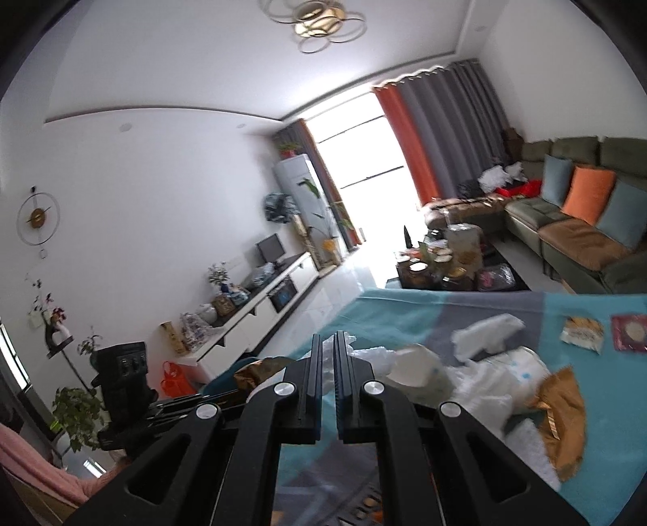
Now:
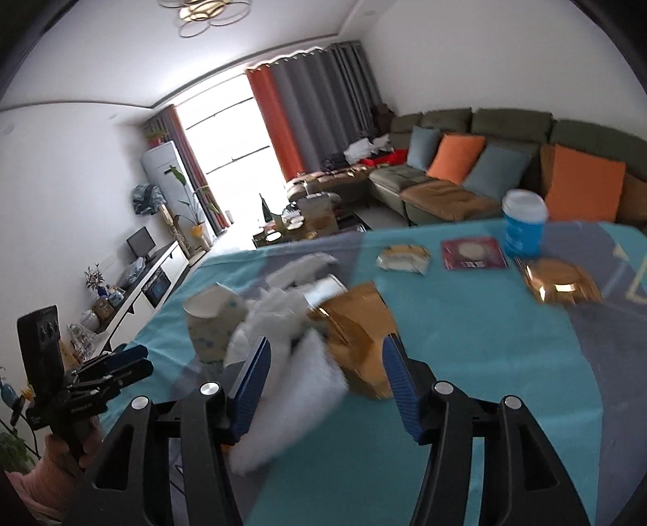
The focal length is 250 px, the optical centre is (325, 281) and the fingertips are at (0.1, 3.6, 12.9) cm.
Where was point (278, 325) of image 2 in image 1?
[498, 412]
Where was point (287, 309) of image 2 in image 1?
[506, 394]
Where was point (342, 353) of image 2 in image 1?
[549, 444]
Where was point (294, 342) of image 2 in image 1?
[506, 428]
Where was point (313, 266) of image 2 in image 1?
[504, 332]
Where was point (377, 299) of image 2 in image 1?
[575, 386]
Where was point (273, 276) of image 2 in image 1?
[460, 334]
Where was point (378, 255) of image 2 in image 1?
[563, 327]
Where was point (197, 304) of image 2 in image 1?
[400, 370]
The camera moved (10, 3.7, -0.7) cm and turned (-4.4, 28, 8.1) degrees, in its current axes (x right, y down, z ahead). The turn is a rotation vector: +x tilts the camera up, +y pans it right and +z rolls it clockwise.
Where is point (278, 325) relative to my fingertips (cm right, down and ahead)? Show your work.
Same point in image 1: (498, 412)
Lens distortion: too large to triangulate
Depth by eye ≈ 19.8 cm
Right of the camera ≈ -3.9 cm
Down from the camera ≈ 3.6 cm
Offset = (right, down, depth) - fingertips = (-3.9, 3.6, 19.8) - (0.1, 3.6, 12.9) = (-4.0, 0.0, 6.9) cm
Is that point where the fingertips would close? no
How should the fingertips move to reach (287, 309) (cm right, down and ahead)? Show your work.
Same point in image 1: (506, 394)
Lens distortion: too large to triangulate
Depth by eye ≈ 21.0 cm
Right of the camera = (x - centre x) × depth / focal length = (287 - 325) × 21.0 / 250 = -3.2 cm
Down from the camera = (y - centre y) × depth / focal length = (309 - 281) × 21.0 / 250 = 2.4 cm
Offset = (right, down, depth) - fingertips = (-3.2, 2.4, 21.0) - (0.1, 3.6, 12.9) = (-3.3, -1.2, 8.1) cm
Is that point where the fingertips would close? no
